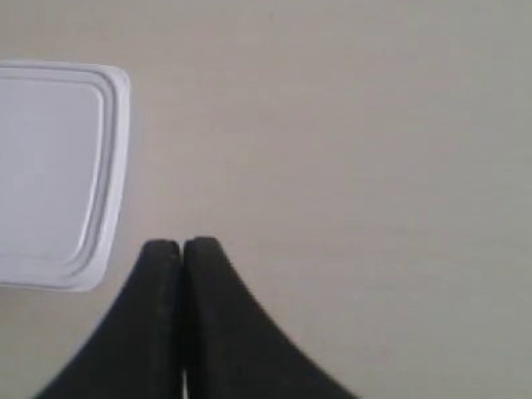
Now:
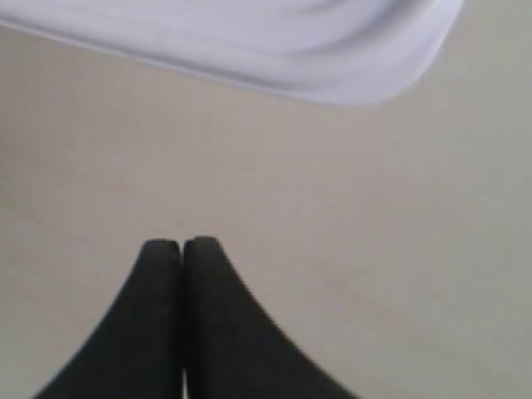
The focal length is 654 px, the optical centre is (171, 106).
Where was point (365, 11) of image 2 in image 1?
[82, 261]
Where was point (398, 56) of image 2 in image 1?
[92, 272]
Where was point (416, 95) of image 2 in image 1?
hidden
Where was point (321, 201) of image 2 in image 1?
hidden
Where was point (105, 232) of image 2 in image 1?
[33, 373]
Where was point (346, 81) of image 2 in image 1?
[80, 282]
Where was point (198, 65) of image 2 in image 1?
[41, 285]
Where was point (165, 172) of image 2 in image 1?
[56, 339]
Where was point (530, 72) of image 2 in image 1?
hidden
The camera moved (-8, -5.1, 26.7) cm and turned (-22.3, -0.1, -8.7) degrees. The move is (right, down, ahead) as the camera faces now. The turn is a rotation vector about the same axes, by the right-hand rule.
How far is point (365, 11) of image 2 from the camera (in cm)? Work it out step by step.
In image 1: (82, 261)
Lens distortion: small
Corrected for the turn = (82, 261) rotated by (22.3, 0.1, 8.7) degrees = (81, -11)
Disparity in x = 81 - 365 = -284 px
Pixels from centre = 81 - 171 = -90 px
Depth = (focal length * move right - pixels from centre * move ahead) / disparity = (654 * (-8) - (-90) * 26.7) / (-284) = (-5232 - (-2403)) / (-284) = -2829 / (-284) = 10.0 cm
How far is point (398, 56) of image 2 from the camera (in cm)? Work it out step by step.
In image 1: (92, 272)
Lens distortion: small
Corrected for the turn = (92, 272) rotated by (22.3, 0.1, 8.7) degrees = (90, 1)
Disparity in x = 90 - 398 = -308 px
Pixels from centre = 90 - 171 = -81 px
Depth = (focal length * move right - pixels from centre * move ahead) / disparity = (654 * (-8) - (-81) * 26.7) / (-308) = (-5232 - (-2162.7)) / (-308) = -3069.3 / (-308) = 10.0 cm
